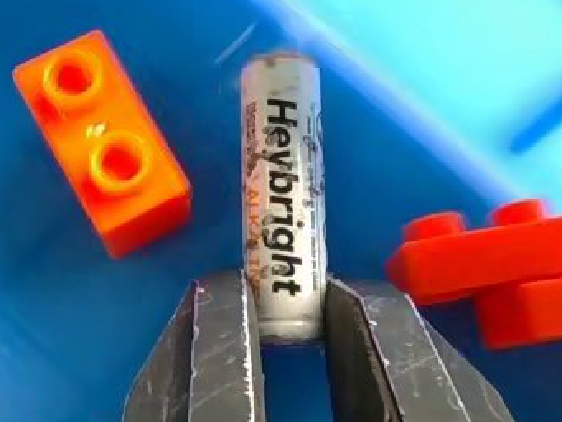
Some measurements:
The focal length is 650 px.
What distance is the battery at (281, 196) from the camera at? Answer in a sentence.
It's roughly 10.3 centimeters from the lens.
What's the length of the vector from the battery at (281, 196) to the point at (445, 135)? Tell me briefly.
Looks like 3.7 centimeters.
What is the distance between the point at (249, 46) and the point at (252, 18), measured point to point? Tell me briefly.
approx 0.6 centimeters
What's the depth to the point at (252, 18)? Tell me briefly.
Estimated at 12.6 centimeters.
